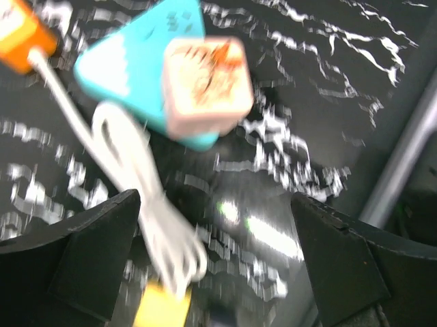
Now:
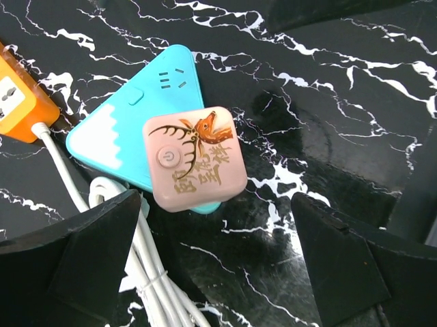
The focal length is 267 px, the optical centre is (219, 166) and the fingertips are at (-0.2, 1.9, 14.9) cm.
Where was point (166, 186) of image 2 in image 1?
[184, 100]
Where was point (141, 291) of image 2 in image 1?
[143, 210]
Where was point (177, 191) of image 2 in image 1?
[193, 106]
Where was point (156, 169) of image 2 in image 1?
[176, 86]
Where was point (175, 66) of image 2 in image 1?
[182, 9]
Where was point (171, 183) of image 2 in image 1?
[189, 99]
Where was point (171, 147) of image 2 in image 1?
[189, 69]
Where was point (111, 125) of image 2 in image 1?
[122, 54]
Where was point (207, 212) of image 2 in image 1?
[201, 150]
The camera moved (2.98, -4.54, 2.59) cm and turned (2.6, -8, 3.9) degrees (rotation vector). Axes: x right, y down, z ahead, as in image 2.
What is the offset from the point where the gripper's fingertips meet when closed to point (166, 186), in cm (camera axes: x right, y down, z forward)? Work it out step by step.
Same point in image 1: (184, 100)
Lens distortion: small
Without the rotation = (184, 100) rotated by (-2.6, 8, -3.9) degrees = (218, 115)
Disparity in y = 115 − 186 = -71 px
Pixels from centre = 115 − 166 = -51 px
Depth = (focal length × move down − pixels from centre × move ahead) / disparity = (267 × (-4.54) − (-51) × 2.59) / (-71) = (-1212.18 − (-132.09)) / (-71) = -1080.09 / (-71) = 15.2 cm
Right of the camera = (x − centre x) × depth / focal length = (166 − 219) × 15.2 / 267 = -3.0 cm
Down from the camera = (y − centre y) × depth / focal length = (186 − 166) × 15.2 / 267 = 1.1 cm
From the fingertips = (right, down, depth) − fingertips = (-3.0, 1.1, 15.2) − (-0.2, 1.9, 14.9) = (-2.8, -0.8, 0.3) cm
Would the fingertips close on that exact spot? maybe
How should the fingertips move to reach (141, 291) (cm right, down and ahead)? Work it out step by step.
Same point in image 1: (143, 210)
Lens distortion: small
Without the rotation = (143, 210) rotated by (-2.6, 8, -3.9) degrees = (185, 225)
Disparity in y = 225 − 291 = -66 px
Pixels from centre = 225 − 166 = 59 px
Depth = (focal length × move down − pixels from centre × move ahead) / disparity = (267 × (-4.54) − 59 × 2.59) / (-66) = (-1212.18 − 152.81) / (-66) = -1364.99 / (-66) = 20.7 cm
Right of the camera ≈ -6.1 cm
Down from the camera ≈ 9.8 cm
From the fingertips = (right, down, depth) − fingertips = (-6.1, 9.8, 20.7) − (-0.2, 1.9, 14.9) = (-5.9, 7.9, 5.8) cm
Would the fingertips close on that exact spot? no
